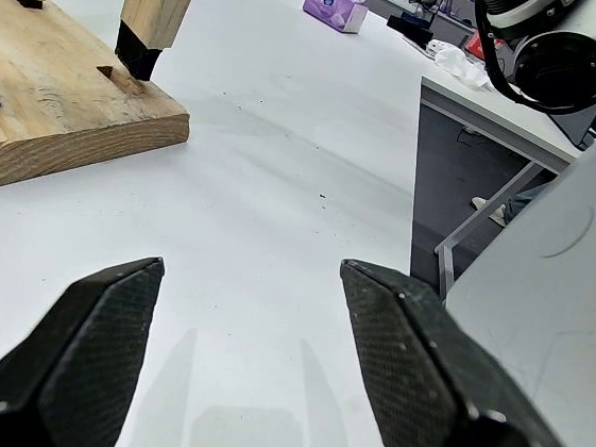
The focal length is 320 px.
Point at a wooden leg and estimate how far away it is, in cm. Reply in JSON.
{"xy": [156, 3], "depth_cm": 19.4}
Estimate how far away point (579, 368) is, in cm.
7.9
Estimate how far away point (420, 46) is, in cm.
96.2
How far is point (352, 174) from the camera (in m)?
0.303
